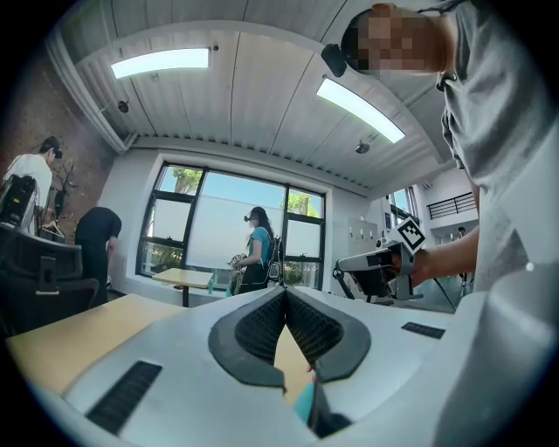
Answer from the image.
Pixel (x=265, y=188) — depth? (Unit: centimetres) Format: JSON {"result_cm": 266.0}
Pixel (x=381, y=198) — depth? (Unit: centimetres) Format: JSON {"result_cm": 343.4}
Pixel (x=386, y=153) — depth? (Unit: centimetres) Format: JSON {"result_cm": 180.0}
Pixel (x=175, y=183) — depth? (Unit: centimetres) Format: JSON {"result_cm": 209.1}
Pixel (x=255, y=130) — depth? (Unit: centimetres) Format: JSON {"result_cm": 178.7}
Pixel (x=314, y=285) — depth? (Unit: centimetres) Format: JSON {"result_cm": 264.6}
